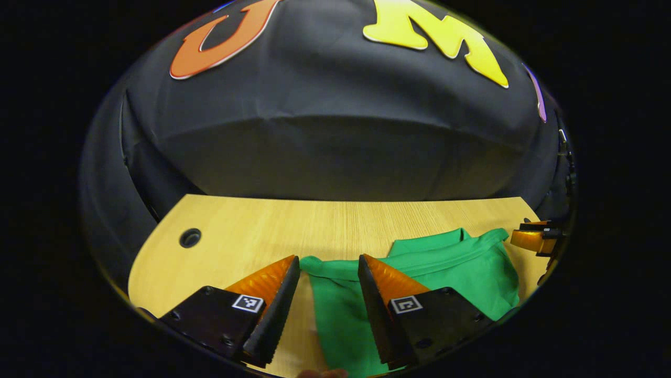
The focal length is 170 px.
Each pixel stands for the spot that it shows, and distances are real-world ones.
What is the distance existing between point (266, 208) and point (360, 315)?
9.29 inches

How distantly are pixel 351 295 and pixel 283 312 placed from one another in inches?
3.75

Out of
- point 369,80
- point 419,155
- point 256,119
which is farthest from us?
point 419,155

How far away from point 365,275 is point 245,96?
305 mm

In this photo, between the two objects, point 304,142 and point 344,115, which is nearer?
point 344,115

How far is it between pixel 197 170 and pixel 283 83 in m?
0.27

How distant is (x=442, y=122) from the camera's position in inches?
8.18

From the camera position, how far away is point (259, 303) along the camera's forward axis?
0.210 feet

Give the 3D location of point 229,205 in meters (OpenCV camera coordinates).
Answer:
(-0.204, 0.026, 0.281)

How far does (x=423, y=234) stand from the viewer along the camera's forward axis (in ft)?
0.74

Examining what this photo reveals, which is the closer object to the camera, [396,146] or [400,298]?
[400,298]

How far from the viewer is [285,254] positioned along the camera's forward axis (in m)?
0.20

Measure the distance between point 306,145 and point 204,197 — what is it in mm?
273

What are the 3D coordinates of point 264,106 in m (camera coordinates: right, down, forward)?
(-0.105, -0.149, 0.208)

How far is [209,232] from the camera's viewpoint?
0.22 meters

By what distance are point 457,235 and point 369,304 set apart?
0.676 ft

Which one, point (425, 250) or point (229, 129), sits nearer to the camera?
point (425, 250)

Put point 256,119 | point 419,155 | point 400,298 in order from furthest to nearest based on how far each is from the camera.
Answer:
1. point 419,155
2. point 256,119
3. point 400,298

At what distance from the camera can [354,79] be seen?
0.18 meters

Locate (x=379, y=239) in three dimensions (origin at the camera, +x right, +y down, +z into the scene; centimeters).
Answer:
(6.4, 7.4, 22.3)

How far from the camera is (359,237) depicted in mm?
226

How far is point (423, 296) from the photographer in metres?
0.07

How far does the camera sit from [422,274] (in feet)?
0.53
